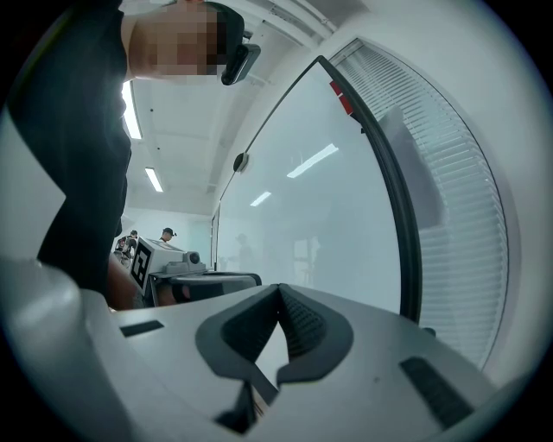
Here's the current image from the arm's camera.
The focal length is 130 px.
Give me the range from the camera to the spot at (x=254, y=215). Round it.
0.43 metres
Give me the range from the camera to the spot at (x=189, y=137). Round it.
2.24 metres
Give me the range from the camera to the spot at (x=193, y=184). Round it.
3.97 metres
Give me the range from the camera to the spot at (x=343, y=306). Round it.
0.06 metres
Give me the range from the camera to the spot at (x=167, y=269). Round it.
0.13 metres
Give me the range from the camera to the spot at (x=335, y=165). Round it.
0.18 metres
